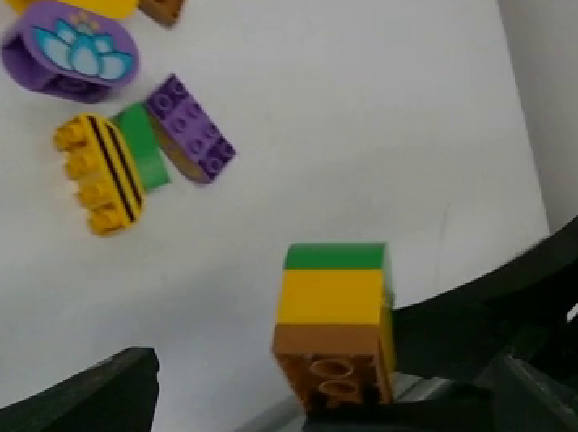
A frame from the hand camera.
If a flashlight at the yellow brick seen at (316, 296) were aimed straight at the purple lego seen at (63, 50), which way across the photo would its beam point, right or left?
Left.

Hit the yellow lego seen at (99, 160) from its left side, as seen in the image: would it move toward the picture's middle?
Yes.

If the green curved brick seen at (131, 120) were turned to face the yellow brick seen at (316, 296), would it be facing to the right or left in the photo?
Right.

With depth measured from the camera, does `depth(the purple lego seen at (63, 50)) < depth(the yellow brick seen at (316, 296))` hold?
No.

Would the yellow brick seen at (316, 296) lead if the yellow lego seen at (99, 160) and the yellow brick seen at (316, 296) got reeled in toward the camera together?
Yes.

